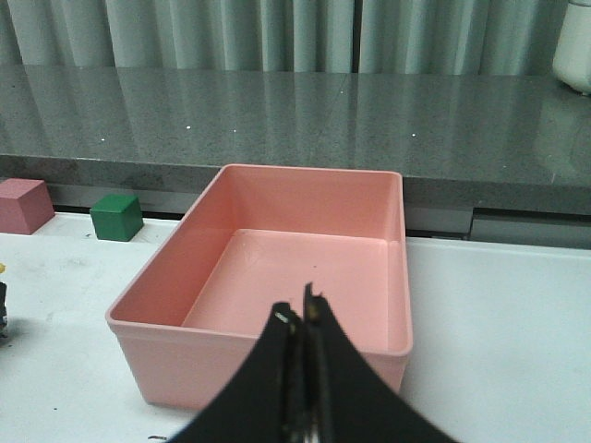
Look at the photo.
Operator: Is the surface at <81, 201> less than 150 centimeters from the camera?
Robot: Yes
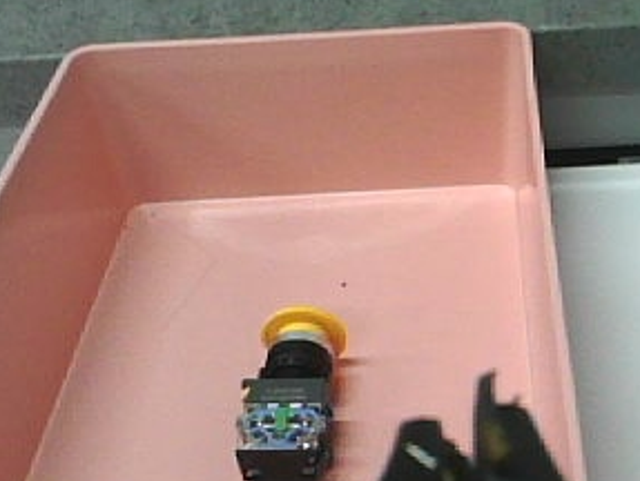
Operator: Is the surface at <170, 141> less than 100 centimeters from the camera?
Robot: Yes
